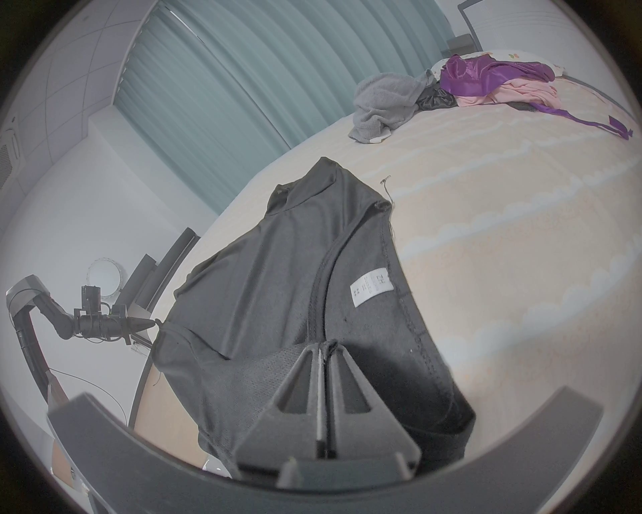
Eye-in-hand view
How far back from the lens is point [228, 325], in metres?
Estimated at 0.184m.

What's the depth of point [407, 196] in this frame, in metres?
It's about 0.161m away.

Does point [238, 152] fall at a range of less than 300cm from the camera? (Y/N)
Y

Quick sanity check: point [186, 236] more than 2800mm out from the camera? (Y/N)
N

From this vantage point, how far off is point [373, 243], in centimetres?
Point [373, 243] sits about 14.7cm away.

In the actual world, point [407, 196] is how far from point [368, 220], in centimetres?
It's about 4.9cm.

